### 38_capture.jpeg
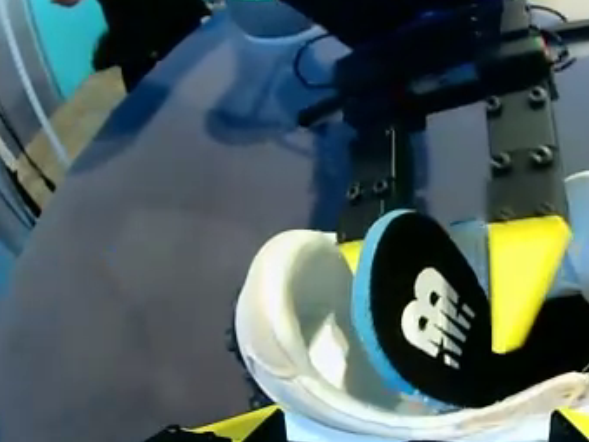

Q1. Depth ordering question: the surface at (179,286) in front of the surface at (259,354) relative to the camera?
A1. No

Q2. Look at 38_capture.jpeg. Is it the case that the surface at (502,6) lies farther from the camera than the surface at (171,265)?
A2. No

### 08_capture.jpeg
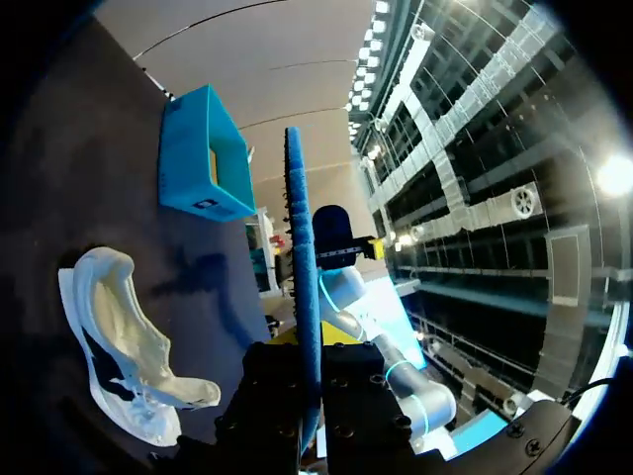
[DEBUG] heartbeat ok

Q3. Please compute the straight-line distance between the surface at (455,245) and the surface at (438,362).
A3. Just about 160.1 inches.

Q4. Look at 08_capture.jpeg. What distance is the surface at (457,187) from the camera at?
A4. Maybe 155.0 inches.

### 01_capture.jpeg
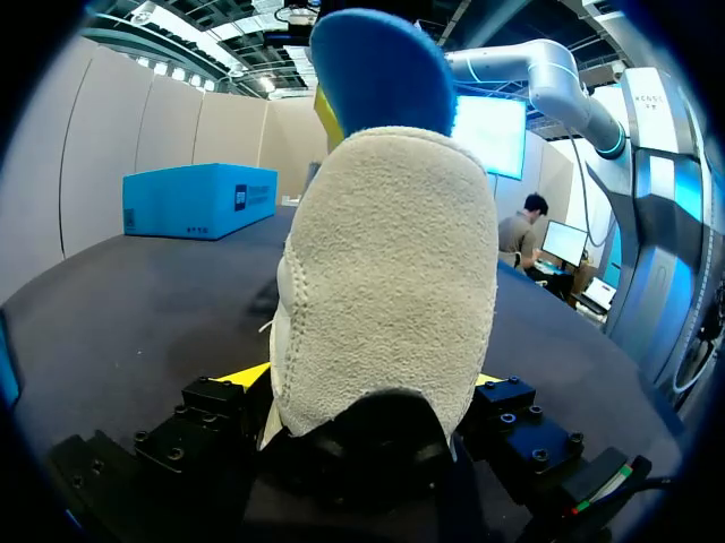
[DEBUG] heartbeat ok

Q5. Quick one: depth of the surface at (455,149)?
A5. I'd say 2.6 inches.

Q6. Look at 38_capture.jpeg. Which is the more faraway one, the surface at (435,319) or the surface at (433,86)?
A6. The more distant is the surface at (433,86).

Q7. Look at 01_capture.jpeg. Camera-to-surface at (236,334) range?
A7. It's 6.4 inches away.

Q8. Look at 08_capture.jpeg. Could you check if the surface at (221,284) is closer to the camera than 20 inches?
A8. No

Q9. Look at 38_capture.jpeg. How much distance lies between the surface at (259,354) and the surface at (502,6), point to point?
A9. 5.6 inches or so.

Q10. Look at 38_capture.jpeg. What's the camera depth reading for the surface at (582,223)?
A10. Depth: 4.2 inches.

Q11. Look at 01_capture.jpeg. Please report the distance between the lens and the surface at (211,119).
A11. Estimated at 67.9 inches.

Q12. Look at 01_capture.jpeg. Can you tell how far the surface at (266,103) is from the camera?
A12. Maybe 81.9 inches.

